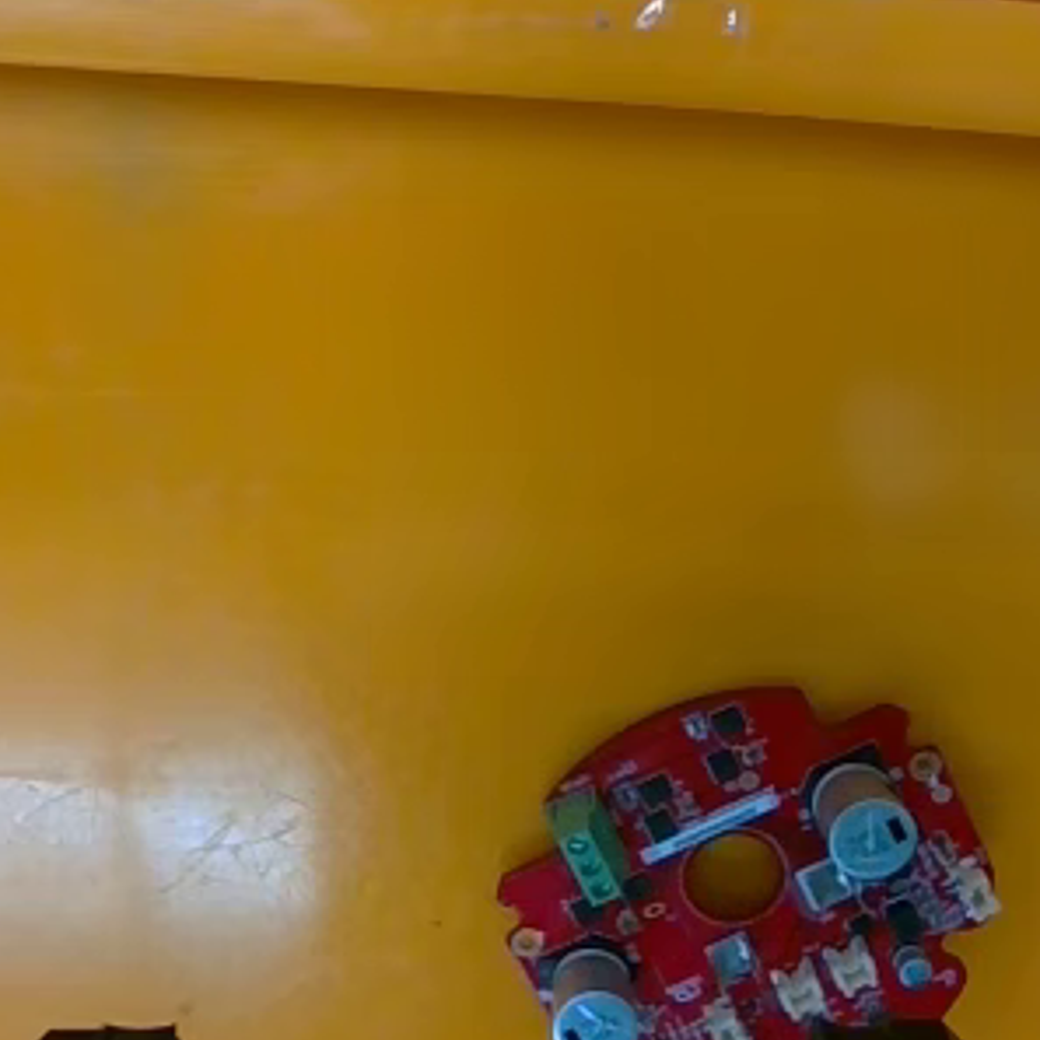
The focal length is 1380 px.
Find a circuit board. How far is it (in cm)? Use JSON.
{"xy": [856, 877], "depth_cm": 24.8}
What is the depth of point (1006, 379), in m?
0.240
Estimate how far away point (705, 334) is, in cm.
23.3
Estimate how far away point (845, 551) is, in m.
0.250
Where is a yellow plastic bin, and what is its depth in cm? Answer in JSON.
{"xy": [295, 120], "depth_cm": 21.5}
